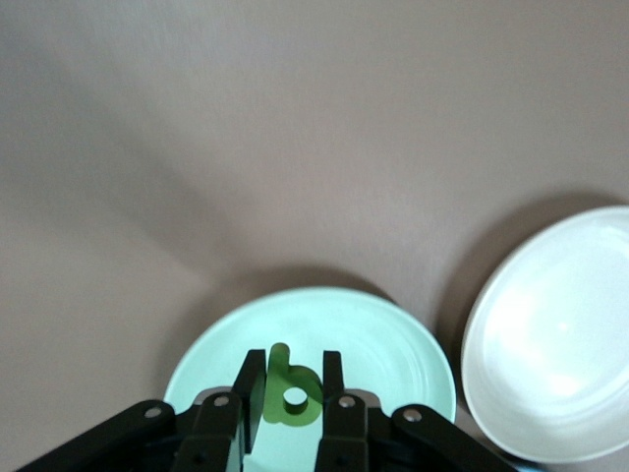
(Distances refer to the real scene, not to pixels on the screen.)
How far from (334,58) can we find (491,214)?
0.146 meters

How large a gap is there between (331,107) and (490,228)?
0.137 m

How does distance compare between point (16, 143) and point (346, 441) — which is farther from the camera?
point (16, 143)

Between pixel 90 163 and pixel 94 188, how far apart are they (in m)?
0.014

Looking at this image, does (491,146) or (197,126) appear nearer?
(197,126)

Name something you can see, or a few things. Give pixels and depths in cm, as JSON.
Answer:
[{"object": "green letter", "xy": [285, 399], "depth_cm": 15.0}]

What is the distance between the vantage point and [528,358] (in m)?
0.279

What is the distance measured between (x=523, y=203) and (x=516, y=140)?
0.043 meters

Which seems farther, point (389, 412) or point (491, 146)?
point (389, 412)

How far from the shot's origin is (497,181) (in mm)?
255

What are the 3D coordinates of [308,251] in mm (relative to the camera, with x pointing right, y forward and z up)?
(-6, 249, -7)

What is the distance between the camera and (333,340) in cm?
25.5

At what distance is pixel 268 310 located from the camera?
240mm

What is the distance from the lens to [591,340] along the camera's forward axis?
0.282 m

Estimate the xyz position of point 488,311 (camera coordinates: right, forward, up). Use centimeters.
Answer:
(11.7, 26.0, -4.9)

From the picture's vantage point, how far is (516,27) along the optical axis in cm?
23.3

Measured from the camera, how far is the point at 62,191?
22.2cm

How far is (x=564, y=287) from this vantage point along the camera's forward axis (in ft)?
0.883
